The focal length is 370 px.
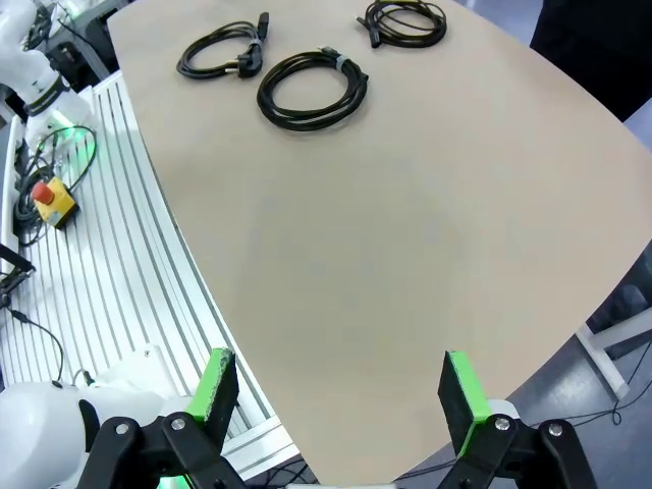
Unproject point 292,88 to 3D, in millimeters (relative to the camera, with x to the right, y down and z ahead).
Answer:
(-50, -233, 483)

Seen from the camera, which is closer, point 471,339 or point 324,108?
point 471,339

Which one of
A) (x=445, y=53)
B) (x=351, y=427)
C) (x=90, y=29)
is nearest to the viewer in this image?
(x=351, y=427)

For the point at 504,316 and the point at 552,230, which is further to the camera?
the point at 552,230

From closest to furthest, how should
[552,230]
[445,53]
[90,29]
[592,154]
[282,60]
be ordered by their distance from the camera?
1. [552,230]
2. [592,154]
3. [445,53]
4. [282,60]
5. [90,29]

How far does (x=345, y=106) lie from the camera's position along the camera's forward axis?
0.431m

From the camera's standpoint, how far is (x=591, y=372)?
101.4cm

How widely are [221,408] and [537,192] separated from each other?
39.6 cm

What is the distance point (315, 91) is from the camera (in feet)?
1.554

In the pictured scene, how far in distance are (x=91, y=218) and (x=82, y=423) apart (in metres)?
0.490

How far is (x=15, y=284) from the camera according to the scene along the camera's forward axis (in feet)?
1.812

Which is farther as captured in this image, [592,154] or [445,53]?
[445,53]

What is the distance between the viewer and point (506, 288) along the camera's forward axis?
0.334 metres

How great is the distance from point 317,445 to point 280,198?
0.858 ft

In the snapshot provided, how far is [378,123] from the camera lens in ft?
1.428

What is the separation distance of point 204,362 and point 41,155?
2.309 ft

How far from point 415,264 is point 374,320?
2.72 inches

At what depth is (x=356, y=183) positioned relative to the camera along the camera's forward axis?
0.403 metres

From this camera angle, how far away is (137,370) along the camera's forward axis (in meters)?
0.482

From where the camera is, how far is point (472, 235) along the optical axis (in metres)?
0.360

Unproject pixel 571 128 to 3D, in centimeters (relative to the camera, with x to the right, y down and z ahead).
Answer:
(32.7, -16.7, 40.1)

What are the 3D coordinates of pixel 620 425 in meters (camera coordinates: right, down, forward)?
(1.054, 0.621, 0.912)

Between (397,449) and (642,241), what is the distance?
369 mm
